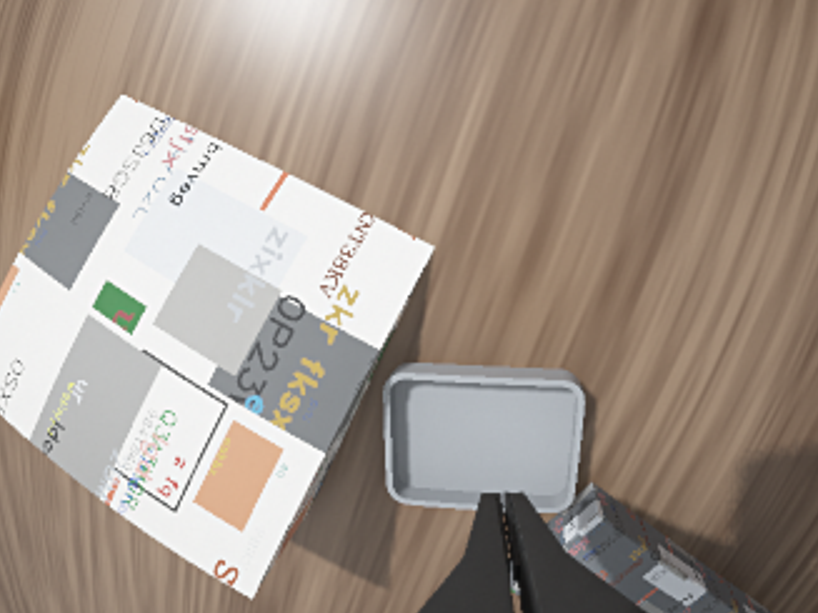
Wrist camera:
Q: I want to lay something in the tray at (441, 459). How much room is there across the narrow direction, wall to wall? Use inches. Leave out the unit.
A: 2.0
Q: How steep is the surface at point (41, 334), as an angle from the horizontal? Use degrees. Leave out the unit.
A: 28
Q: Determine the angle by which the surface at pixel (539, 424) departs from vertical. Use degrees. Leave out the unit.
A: 90
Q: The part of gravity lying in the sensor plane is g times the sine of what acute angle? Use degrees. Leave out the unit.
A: 17
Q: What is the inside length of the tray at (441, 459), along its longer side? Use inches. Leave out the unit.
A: 2.7
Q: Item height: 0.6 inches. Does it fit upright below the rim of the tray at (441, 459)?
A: no
